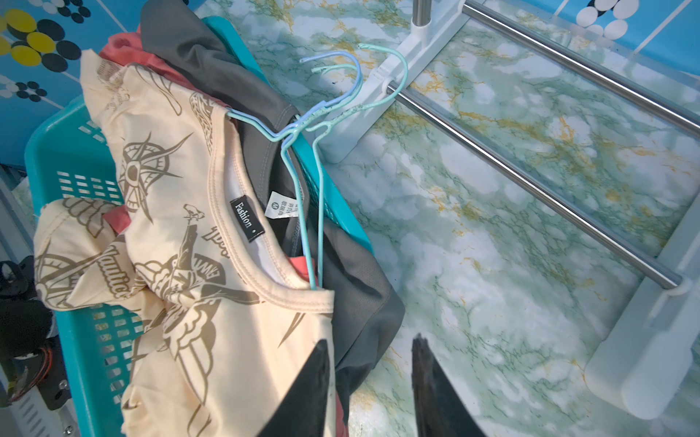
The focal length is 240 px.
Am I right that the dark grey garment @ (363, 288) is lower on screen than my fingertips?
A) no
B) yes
A
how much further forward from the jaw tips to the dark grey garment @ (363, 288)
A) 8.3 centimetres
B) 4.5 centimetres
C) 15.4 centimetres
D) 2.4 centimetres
A
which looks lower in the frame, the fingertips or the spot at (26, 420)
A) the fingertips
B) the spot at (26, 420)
B
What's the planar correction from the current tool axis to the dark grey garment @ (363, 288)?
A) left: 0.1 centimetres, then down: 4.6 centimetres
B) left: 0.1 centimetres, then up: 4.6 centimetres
A
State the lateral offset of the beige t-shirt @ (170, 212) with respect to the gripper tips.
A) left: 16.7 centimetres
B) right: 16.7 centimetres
A
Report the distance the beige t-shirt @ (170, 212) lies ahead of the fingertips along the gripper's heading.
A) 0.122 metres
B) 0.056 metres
A
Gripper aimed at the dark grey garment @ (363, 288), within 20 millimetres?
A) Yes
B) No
B
